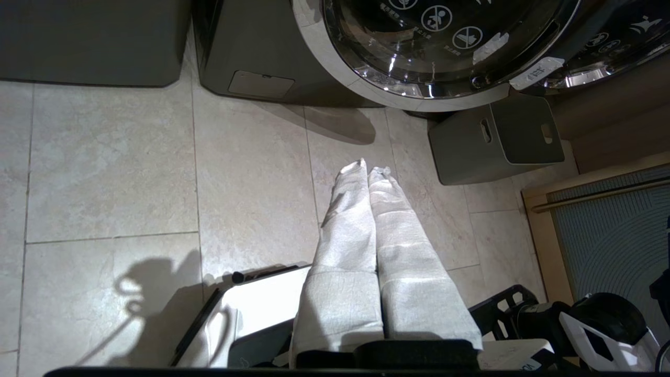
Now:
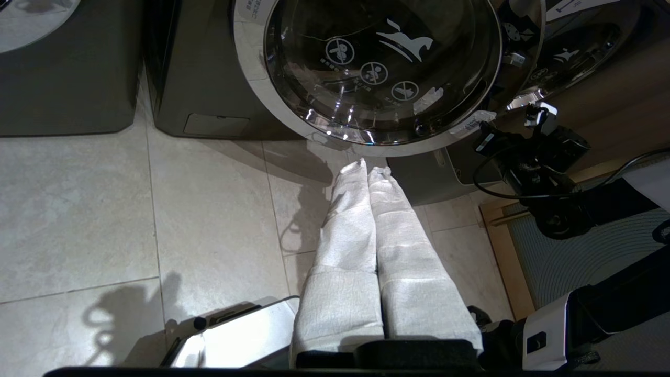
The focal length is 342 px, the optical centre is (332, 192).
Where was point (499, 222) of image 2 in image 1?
[541, 209]
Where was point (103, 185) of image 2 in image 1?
[149, 137]
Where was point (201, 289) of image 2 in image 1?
[238, 247]
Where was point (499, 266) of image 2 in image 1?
[537, 254]
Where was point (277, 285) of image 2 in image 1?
[310, 251]
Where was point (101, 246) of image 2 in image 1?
[145, 197]
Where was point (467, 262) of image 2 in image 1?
[504, 247]
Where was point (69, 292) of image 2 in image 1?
[116, 238]
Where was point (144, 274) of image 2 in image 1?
[185, 228]
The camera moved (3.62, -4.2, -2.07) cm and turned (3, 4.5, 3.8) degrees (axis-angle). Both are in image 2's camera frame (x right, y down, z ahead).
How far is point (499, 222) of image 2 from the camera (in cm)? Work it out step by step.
Same point in image 1: (541, 209)
Lens distortion: small
Corrected for the turn = (541, 209) rotated by (-3, -4.5, -3.8) degrees = (507, 213)
Parallax in y = 213 - 222 = -9 px, too small to triangulate
Depth ~ 157.1 cm
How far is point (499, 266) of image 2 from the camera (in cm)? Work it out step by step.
Same point in image 1: (537, 254)
Lens distortion: small
Corrected for the turn = (537, 254) rotated by (-3, -4.5, -3.8) degrees = (508, 257)
Parallax in x = 508 - 499 = 9 px, too small to triangulate
Depth ~ 158.8 cm
